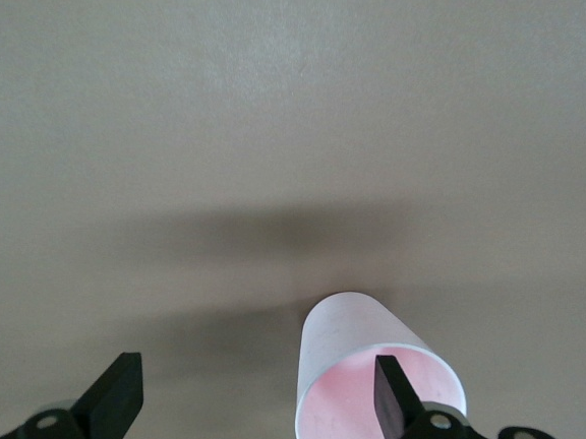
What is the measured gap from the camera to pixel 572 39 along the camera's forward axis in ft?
0.729

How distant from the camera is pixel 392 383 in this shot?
0.128m

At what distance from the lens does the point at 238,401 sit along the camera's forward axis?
10.06 inches

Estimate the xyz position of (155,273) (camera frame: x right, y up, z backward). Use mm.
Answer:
(-82, -32, -233)

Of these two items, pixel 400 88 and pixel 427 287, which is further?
pixel 427 287

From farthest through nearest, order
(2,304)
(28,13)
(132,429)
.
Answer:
(132,429) → (2,304) → (28,13)

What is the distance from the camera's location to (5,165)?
0.702 feet

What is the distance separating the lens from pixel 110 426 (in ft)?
0.401

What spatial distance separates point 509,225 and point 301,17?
0.568 ft

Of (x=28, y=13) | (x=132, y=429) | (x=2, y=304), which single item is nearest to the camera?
(x=28, y=13)

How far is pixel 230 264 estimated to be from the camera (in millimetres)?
236

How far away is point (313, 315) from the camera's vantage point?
0.231 m

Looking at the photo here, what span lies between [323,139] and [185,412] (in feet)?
0.635

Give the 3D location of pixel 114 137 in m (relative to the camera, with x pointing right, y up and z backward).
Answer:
(-0.099, 0.045, -0.215)

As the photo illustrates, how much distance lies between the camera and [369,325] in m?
0.185

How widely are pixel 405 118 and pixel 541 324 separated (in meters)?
0.164

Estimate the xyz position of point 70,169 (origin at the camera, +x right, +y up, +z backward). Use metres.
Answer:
(-0.125, 0.028, -0.217)

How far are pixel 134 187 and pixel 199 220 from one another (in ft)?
0.134

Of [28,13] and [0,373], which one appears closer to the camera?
[28,13]

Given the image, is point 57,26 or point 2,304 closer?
point 57,26

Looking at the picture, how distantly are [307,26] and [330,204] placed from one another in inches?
3.88

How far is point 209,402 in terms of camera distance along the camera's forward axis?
0.254m

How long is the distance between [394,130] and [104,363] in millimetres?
226
